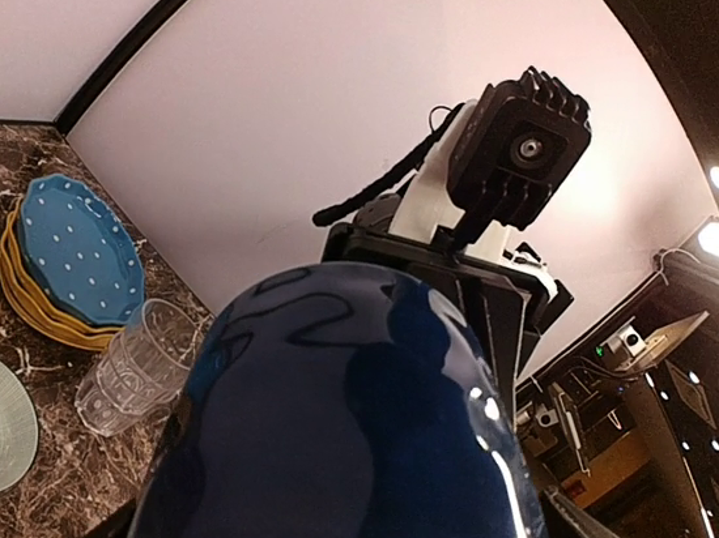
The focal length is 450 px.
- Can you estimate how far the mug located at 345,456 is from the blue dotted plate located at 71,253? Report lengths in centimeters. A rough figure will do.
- About 48 cm.
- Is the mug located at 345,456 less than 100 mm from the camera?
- Yes.
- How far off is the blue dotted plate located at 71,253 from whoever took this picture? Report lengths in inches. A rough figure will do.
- About 17 in.
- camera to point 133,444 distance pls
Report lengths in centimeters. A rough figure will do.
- About 41 cm.
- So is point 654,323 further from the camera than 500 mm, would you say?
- Yes.
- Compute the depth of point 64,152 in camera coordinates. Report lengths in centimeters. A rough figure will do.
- About 65 cm.
